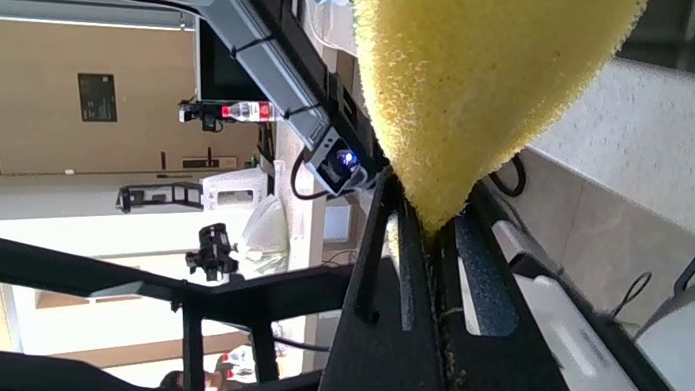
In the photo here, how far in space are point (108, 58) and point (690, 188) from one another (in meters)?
3.734

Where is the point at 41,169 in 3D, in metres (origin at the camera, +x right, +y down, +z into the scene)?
(-2.133, -0.180, 3.635)

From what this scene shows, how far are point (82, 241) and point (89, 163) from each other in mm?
596

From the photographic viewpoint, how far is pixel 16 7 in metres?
1.755

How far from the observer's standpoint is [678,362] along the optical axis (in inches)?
41.09

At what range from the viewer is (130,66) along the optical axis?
11.597 ft

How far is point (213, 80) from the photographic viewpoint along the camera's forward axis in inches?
62.01

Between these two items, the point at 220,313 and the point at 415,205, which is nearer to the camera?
the point at 415,205

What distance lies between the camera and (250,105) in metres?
1.721

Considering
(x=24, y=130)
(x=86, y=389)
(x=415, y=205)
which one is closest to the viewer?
(x=415, y=205)

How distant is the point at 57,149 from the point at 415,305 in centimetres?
407.4

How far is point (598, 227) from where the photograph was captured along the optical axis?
1.610 meters

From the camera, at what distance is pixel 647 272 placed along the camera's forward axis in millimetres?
1380

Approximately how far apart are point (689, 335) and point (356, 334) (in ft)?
3.966

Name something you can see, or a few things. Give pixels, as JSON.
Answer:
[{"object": "yellow foam", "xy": [489, 31]}]

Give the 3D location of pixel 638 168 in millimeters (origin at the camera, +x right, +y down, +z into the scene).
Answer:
(234, -22, 396)

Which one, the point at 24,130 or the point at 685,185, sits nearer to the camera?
the point at 685,185

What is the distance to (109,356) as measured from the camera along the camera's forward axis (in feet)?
12.161
